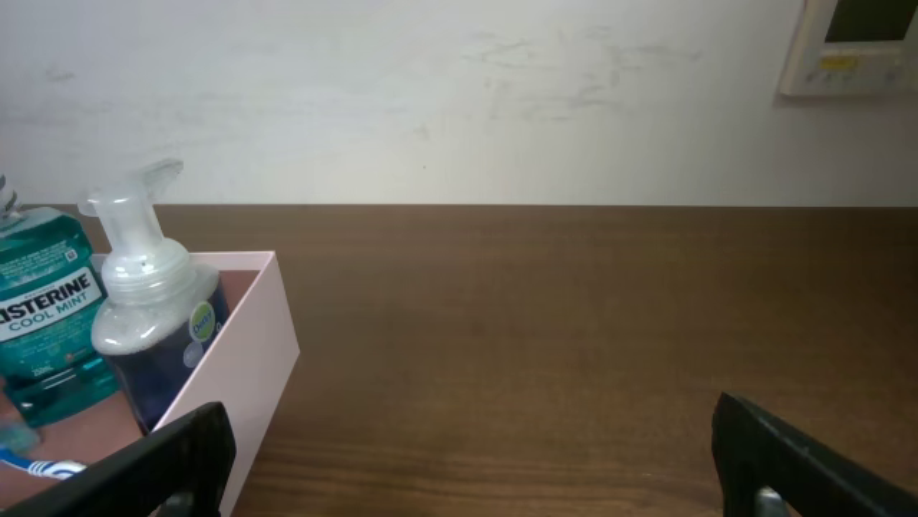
> What's the along-axis gap between the gripper tips and the mouthwash bottle near column 59, row 379? Round it. Reply in plain English.
To be level with the mouthwash bottle near column 59, row 379, the gripper must still advance 7 inches.
> Is the spray bottle near column 161, row 318 on the left or right of the gripper as seen in the photo? Reply in plain English.
Relative to the end effector, the spray bottle near column 161, row 318 falls on the left.
> to reach the mouthwash bottle near column 59, row 379 do the jaws go right? (yes/no)
No
> Please estimate how far the spray bottle near column 161, row 318 lies ahead of the gripper tips along its pointing axis. Round it. Reply in plain English.
Projected onto the approach axis, the distance from the fingertips to the spray bottle near column 161, row 318 comes to 5 inches.
